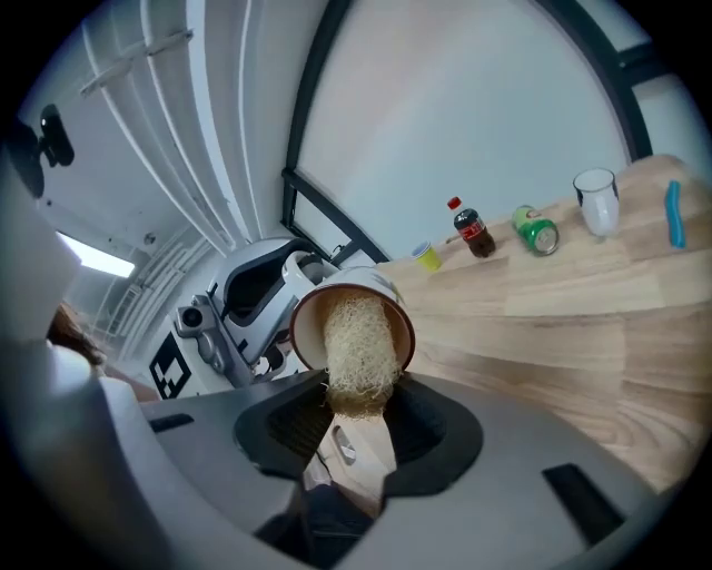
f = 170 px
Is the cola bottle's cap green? No, the cola bottle's cap is red.
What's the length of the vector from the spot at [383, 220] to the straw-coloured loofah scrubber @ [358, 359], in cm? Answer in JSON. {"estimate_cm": 117.4}
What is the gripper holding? A straw-coloured loofah scrubber.
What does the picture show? A gripper holds a fibrous, straw-coloured scrubber at the mouth of a round white container, beside a wooden table with a cola bottle, a green can, a yellow cup, a white cup and a blue object, with robotic equipment in the background.
